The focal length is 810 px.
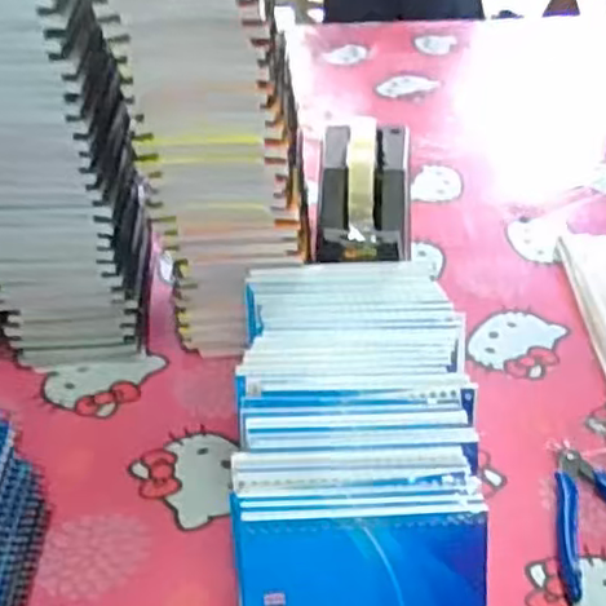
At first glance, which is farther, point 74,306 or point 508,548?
point 74,306

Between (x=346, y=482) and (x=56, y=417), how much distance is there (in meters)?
0.245

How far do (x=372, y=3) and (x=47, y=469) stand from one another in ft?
5.158

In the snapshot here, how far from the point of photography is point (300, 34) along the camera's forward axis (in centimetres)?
119.5

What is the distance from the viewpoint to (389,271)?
0.593m

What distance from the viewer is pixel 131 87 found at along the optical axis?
52.9 centimetres

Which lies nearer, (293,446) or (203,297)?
(293,446)

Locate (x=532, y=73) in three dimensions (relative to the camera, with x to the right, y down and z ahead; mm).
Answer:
(305, -298, 1096)

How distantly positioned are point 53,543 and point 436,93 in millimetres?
756

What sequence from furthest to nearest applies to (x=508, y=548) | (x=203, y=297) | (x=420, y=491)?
(x=203, y=297) > (x=508, y=548) > (x=420, y=491)

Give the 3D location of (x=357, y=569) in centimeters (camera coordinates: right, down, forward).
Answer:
(2.9, 14.3, 42.1)

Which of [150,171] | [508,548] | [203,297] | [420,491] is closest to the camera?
[420,491]

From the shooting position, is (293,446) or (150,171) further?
(150,171)

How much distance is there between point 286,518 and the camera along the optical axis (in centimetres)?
41.9

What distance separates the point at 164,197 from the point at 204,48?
10.1 centimetres

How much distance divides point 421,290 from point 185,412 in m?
0.190

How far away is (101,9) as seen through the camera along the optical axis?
0.505 meters

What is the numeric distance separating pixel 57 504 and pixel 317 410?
0.590 ft

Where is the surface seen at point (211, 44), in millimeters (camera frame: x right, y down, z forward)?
(-52, -149, 517)

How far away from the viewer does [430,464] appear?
0.446 meters

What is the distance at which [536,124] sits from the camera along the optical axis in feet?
3.176

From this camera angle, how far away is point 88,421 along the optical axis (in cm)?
58.5

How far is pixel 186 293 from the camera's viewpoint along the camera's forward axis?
0.610m
